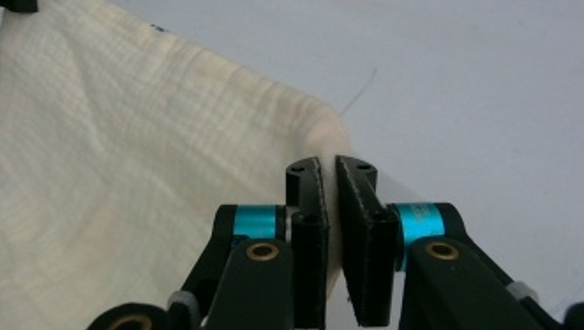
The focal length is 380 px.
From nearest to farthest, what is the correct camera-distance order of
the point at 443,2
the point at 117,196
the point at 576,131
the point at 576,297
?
the point at 576,297 → the point at 576,131 → the point at 117,196 → the point at 443,2

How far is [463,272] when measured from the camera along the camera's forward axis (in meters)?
0.064

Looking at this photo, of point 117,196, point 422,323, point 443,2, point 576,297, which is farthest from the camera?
point 443,2

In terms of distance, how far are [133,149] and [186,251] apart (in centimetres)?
7.3

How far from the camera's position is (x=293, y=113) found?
0.577 ft

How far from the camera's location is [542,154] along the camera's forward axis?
6.88 inches

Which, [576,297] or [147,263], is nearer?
[576,297]

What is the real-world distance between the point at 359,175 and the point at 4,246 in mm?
230

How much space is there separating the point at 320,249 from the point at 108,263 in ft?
0.523

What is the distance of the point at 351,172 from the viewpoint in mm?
98

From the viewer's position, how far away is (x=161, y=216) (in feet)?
0.640

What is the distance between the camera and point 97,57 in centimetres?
23.8

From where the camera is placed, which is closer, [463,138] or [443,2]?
[463,138]

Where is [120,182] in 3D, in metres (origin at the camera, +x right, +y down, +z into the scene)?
(-0.097, 0.010, 0.215)

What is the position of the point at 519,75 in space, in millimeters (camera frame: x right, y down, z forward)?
(119, -47, 203)

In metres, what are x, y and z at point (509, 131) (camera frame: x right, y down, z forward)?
(0.104, -0.016, 0.186)

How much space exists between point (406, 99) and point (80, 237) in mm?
196

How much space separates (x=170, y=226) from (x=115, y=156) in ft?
0.208

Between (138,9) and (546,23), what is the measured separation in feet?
1.035

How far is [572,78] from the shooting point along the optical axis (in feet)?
0.638

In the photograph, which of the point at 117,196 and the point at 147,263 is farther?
the point at 117,196

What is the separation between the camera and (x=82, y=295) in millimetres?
189

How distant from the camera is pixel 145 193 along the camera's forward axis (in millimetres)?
205
